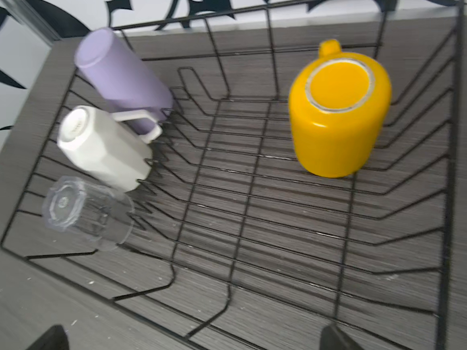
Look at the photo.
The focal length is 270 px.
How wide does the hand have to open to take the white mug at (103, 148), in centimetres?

8.1 centimetres

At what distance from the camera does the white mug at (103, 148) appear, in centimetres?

32.2 centimetres

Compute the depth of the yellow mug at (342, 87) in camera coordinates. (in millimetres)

228 millimetres

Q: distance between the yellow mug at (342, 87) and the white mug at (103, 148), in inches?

10.0 inches

